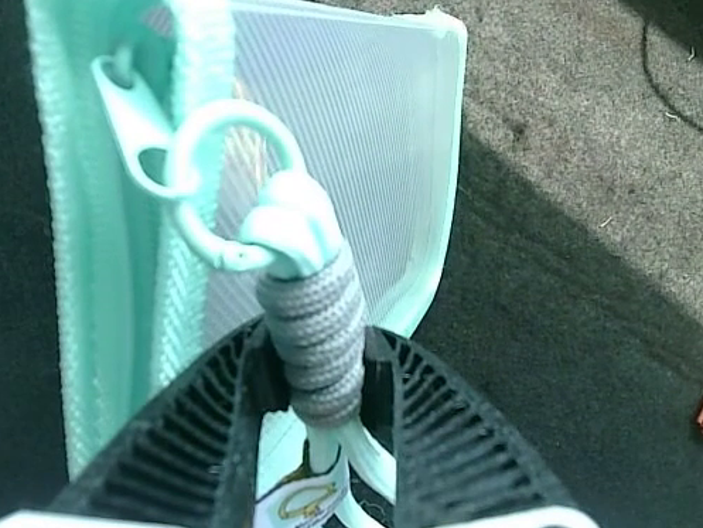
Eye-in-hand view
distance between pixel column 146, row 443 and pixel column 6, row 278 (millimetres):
242
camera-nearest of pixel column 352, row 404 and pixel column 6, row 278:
pixel column 352, row 404
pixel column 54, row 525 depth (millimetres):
78
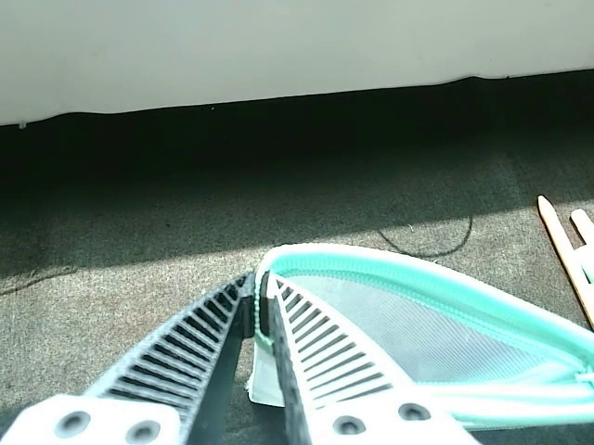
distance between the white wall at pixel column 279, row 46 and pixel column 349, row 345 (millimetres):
185
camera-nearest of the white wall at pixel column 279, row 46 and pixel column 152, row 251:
white wall at pixel column 279, row 46
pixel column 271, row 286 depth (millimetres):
139
